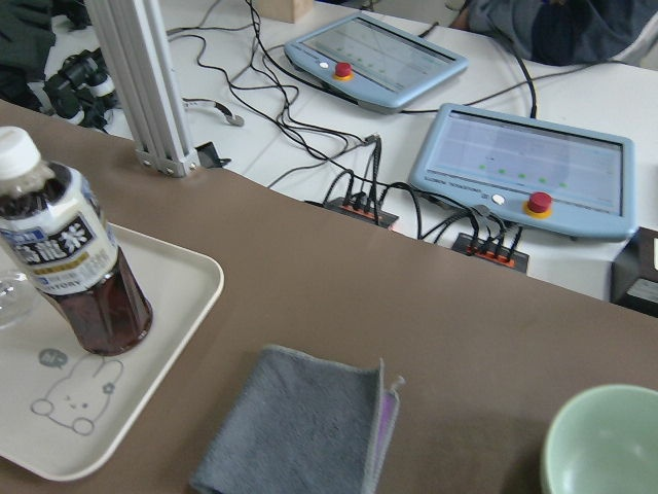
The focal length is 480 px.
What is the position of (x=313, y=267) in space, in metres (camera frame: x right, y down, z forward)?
(-0.017, 0.022, 0.479)

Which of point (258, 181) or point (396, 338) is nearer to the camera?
point (396, 338)

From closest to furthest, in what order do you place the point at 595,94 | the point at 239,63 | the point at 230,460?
1. the point at 230,460
2. the point at 595,94
3. the point at 239,63

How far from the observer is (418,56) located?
2.917 feet

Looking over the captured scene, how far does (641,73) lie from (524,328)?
2.436 ft

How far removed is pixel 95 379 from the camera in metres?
0.402

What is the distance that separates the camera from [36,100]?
2.630 feet

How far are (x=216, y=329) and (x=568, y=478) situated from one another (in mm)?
305

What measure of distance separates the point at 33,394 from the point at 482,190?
0.565 metres

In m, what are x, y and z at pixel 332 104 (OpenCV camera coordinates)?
(0.004, -0.250, 0.842)

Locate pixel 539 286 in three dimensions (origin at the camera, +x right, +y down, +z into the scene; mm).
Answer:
(204, 40, 464)

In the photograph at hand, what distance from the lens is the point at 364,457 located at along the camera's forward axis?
35.4 cm

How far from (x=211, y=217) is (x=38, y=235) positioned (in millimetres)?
226

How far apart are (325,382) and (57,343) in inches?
9.59

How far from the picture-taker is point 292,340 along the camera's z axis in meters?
0.426

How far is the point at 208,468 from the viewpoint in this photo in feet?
1.120

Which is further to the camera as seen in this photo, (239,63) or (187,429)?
(239,63)

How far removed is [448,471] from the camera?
1.169 ft

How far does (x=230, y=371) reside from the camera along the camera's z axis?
0.408m

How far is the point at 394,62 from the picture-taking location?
2.864ft

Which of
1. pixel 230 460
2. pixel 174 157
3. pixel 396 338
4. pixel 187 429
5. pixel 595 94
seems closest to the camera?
pixel 230 460

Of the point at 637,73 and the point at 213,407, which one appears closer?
the point at 213,407

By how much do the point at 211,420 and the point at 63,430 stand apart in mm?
115
